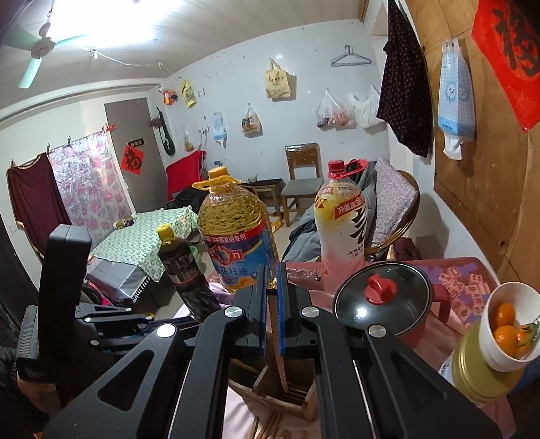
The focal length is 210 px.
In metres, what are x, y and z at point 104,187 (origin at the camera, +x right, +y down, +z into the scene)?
(-1.896, -0.350, 1.904)

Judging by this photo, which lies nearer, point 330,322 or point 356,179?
point 330,322

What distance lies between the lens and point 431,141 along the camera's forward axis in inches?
30.96

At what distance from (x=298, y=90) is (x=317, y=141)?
2.011 feet

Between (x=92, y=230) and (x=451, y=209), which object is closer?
(x=451, y=209)

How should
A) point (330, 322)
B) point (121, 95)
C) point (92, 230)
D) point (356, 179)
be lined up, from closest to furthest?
1. point (330, 322)
2. point (356, 179)
3. point (92, 230)
4. point (121, 95)

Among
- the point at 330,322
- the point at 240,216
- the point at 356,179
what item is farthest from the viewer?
the point at 356,179

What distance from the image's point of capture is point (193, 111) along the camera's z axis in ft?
7.995

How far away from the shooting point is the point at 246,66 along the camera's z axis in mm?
1976

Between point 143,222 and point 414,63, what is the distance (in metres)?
2.454

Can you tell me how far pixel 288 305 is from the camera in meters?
0.088

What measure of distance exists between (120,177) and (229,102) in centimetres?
161.6

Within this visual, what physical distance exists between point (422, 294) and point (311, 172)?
7.379ft

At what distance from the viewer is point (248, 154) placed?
99.34 inches

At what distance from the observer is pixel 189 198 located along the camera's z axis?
7.714ft

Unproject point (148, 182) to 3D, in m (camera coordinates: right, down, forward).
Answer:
(-1.678, -0.506, 2.598)

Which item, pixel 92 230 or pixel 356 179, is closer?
pixel 356 179

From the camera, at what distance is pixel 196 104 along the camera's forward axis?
2374 mm

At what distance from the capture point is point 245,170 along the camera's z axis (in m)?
2.643

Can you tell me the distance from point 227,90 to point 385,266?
2.553 meters

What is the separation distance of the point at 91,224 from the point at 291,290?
254.5 cm

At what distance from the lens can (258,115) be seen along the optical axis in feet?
7.377

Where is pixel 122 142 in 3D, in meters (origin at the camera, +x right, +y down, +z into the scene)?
(-1.886, -0.968, 2.134)
